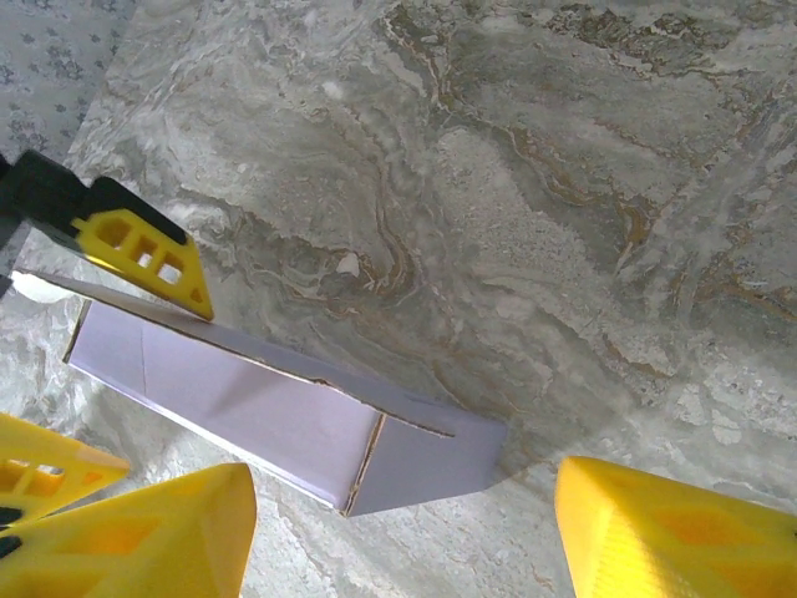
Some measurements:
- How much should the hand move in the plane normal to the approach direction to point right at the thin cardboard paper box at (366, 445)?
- Go 0.5 in left and 1.7 in down.
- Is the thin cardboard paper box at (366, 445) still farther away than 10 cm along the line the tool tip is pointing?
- no
